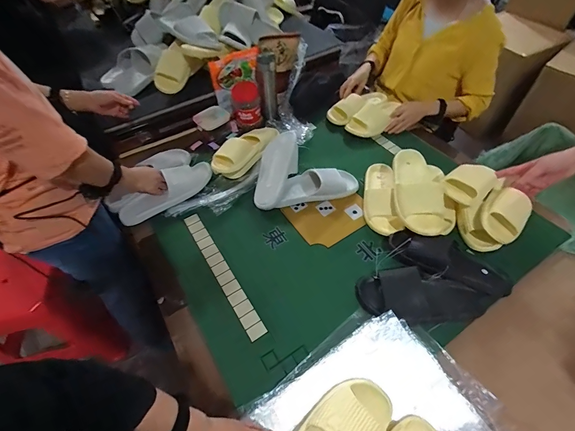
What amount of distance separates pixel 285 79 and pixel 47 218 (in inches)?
32.98

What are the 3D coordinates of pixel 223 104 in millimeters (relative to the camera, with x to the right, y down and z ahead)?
(-215, -373, 1024)

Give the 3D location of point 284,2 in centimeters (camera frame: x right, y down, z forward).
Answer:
(-1.3, -91.0, 130.3)

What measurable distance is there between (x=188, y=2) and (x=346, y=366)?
139.7 centimetres

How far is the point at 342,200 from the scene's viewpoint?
85.4 centimetres

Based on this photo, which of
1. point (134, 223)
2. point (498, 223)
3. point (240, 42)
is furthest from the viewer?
point (240, 42)

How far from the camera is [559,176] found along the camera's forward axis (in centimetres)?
66.0

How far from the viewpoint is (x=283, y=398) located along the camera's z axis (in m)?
0.560

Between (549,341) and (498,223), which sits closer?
(549,341)

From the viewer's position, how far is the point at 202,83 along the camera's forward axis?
1.016 meters

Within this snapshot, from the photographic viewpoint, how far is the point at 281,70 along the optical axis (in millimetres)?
1052

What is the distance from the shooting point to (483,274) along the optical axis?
2.201 feet

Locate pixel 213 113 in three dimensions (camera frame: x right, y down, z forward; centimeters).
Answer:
(-25.2, -34.9, 103.7)

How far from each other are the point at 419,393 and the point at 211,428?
0.368m

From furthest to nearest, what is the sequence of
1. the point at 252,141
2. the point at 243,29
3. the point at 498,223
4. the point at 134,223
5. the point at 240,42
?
the point at 243,29, the point at 240,42, the point at 252,141, the point at 134,223, the point at 498,223

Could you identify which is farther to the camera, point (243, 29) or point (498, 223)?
point (243, 29)

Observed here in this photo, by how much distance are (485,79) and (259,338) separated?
1.027 m

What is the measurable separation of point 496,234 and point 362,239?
299mm

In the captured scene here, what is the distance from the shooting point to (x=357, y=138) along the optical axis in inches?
40.00

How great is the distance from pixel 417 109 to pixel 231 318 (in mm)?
872

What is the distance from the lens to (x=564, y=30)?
1.549 metres

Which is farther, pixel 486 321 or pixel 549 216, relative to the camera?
pixel 549 216

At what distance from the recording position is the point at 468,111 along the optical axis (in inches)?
40.06
